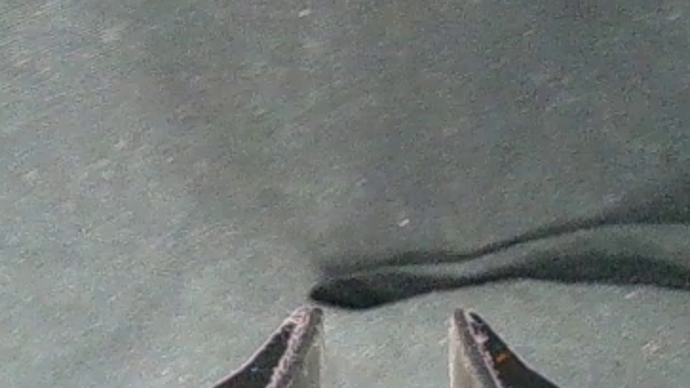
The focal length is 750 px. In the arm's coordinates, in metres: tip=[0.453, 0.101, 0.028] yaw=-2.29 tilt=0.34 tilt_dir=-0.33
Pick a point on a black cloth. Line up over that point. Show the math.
Black cloth: pixel (386, 54)
Going straight down, the gripper lands at: (397, 273)
Offset right in the image ≈ -0.001 m
Offset up in the image ≈ 0.051 m
Image right, in the arm's axes = (cos(yaw), sin(yaw)) = (cos(-2.29), sin(-2.29)) = (-0.659, -0.752)
Image up, in the arm's axes = (-sin(yaw), cos(yaw)) = (0.752, -0.659)
Move = offset right × image right + offset up × image up = -0.001 × (-0.659, -0.752) + 0.051 × (0.752, -0.659) = (0.039, -0.033) m
New position = tip + move = (0.453, 0.101) + (0.039, -0.033) = (0.492, 0.068) m
Length of the move = √(0.039² + (-0.033)²) = 0.051 m
Lined up to begin with (within 0.02 m)? 0.051 ≥ 0.02, so no
